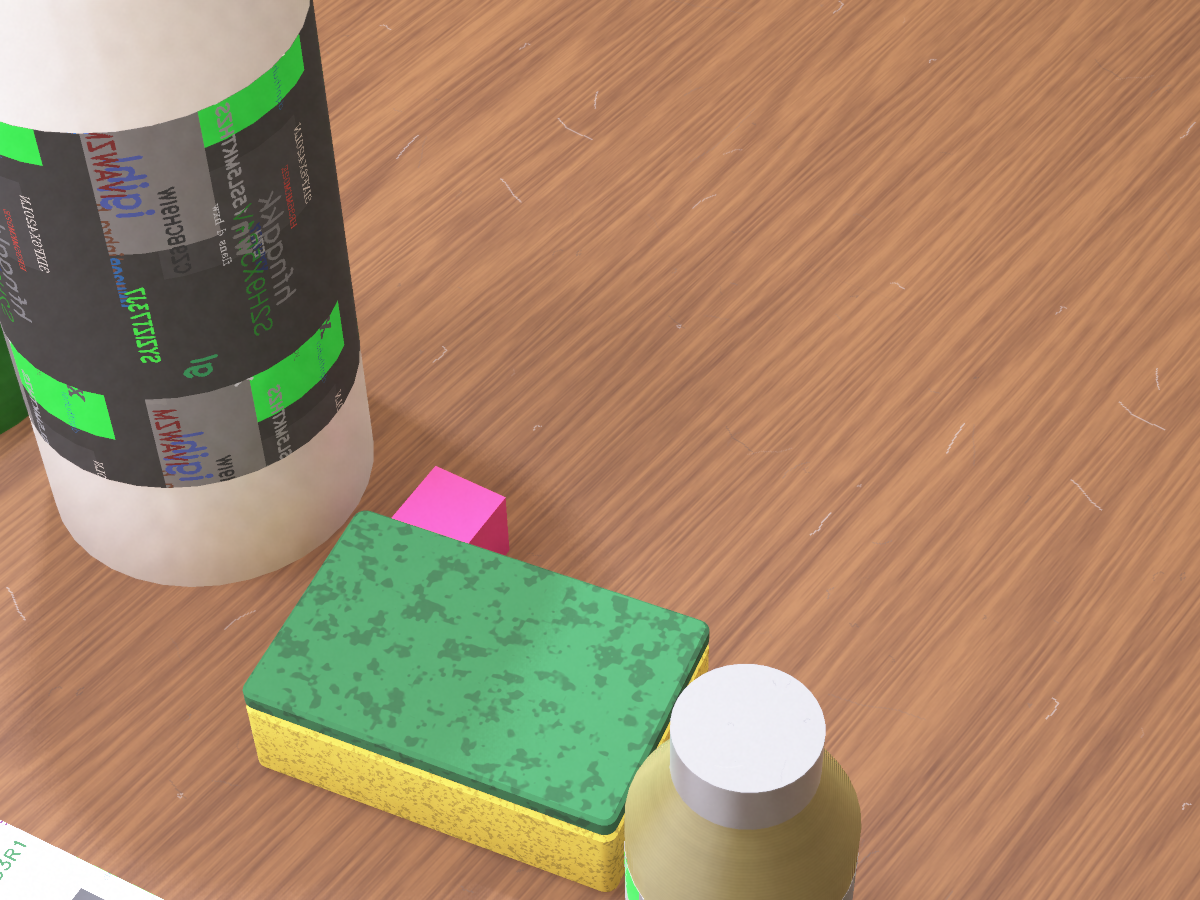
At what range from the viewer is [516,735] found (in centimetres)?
52.1

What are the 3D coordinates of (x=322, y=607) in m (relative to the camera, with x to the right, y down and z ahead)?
(-0.067, 0.038, 0.547)

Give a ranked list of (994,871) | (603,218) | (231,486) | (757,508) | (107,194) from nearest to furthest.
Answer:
(107,194), (994,871), (231,486), (757,508), (603,218)

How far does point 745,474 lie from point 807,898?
189 mm

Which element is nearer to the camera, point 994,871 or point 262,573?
point 994,871

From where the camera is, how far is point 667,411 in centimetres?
63.1

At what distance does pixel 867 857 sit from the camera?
0.535 m

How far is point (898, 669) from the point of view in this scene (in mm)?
571

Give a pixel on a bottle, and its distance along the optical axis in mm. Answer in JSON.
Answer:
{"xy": [742, 798], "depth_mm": 427}

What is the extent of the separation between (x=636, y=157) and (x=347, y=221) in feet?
0.303

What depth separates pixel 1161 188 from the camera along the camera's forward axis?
2.261 feet

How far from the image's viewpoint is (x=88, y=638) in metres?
0.582

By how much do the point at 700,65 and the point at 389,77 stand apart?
10.1cm

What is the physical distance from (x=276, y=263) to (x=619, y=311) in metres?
0.156

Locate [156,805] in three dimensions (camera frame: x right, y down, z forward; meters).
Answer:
(-0.108, 0.086, 0.548)

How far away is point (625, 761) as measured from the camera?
1.693 feet

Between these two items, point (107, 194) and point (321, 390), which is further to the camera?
point (321, 390)

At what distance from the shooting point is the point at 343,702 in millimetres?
528
